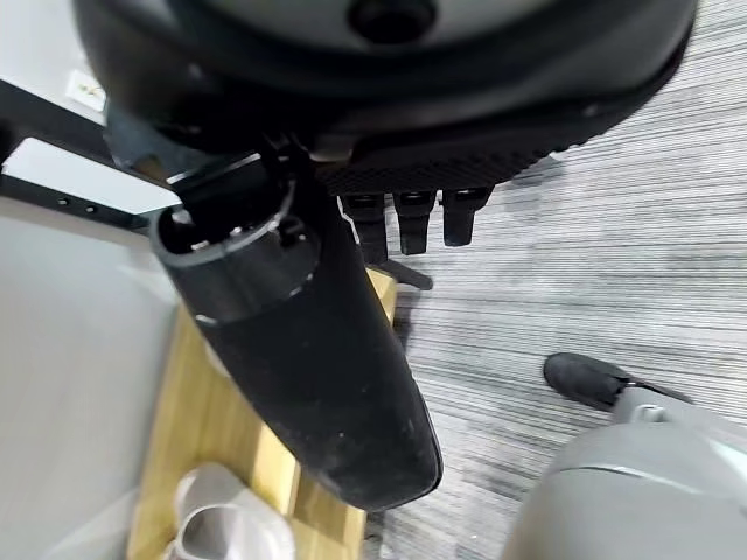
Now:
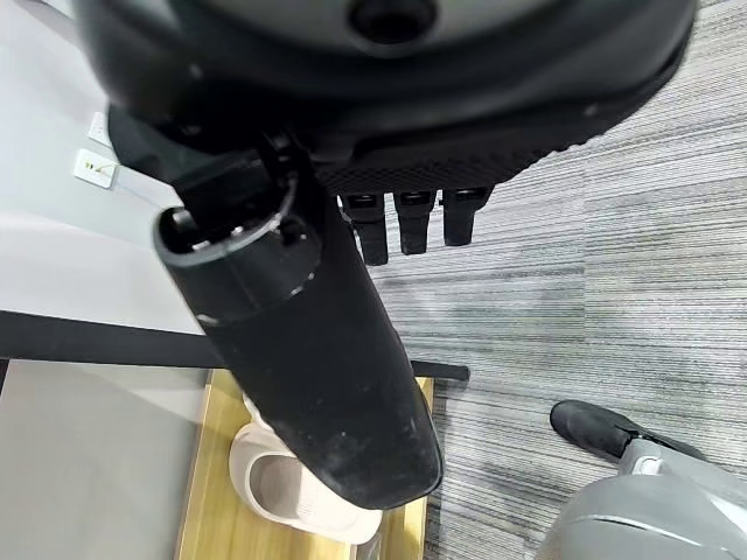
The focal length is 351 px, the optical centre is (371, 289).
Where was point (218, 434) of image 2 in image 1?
hidden
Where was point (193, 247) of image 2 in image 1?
on the gripper
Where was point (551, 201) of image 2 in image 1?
hidden
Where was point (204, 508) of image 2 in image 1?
[183, 376]
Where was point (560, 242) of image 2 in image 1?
hidden
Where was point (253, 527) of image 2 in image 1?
[227, 396]
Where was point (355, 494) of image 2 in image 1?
on the gripper
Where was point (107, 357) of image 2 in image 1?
[80, 147]
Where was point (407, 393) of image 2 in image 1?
on the gripper
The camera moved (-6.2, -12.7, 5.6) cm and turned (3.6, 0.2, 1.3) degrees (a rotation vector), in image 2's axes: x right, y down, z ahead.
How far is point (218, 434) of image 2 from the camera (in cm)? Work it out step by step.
In image 1: hidden, so can't triangulate
Depth ≈ 52.3 cm
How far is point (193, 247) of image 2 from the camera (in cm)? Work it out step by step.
In image 1: it moves with the camera, so can't triangulate
Depth ≈ 5.7 cm
